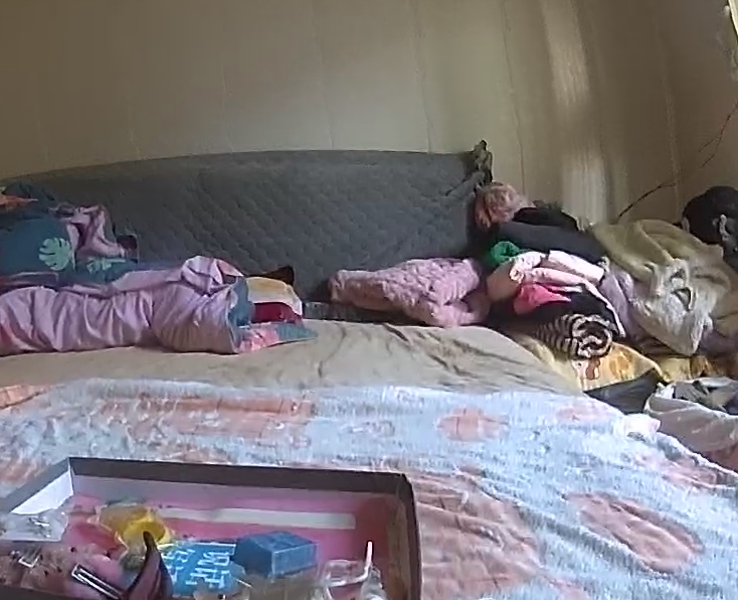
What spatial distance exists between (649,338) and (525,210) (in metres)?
0.64

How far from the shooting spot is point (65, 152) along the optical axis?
233.7cm

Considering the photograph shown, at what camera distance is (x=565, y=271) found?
1.77 meters

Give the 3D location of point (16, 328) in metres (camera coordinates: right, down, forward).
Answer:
(-0.882, 0.046, 1.385)

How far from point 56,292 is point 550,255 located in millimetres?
1377

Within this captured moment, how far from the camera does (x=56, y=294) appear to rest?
1455 mm

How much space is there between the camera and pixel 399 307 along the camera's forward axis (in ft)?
6.05

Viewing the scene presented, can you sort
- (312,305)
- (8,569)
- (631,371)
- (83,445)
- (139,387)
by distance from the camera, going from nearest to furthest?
1. (8,569)
2. (83,445)
3. (139,387)
4. (631,371)
5. (312,305)

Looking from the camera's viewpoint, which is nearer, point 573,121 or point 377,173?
point 377,173

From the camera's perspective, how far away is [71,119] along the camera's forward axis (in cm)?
232.9

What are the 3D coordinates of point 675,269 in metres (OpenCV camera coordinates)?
(0.907, -0.133, 1.661)

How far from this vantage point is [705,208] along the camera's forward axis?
2.00 m

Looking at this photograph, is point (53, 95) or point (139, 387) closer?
point (139, 387)

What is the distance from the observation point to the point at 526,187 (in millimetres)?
2499

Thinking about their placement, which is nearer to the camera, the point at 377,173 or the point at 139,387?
the point at 139,387

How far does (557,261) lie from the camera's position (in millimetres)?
1779

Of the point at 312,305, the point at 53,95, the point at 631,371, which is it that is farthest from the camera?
the point at 53,95

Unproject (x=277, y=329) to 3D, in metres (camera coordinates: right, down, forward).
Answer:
(-0.229, 0.074, 1.530)

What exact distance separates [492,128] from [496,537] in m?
2.25

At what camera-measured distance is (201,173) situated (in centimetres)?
224.3

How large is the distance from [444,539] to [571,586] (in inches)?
4.30

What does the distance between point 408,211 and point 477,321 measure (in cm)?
53.3

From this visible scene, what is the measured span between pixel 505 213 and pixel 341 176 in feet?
1.98
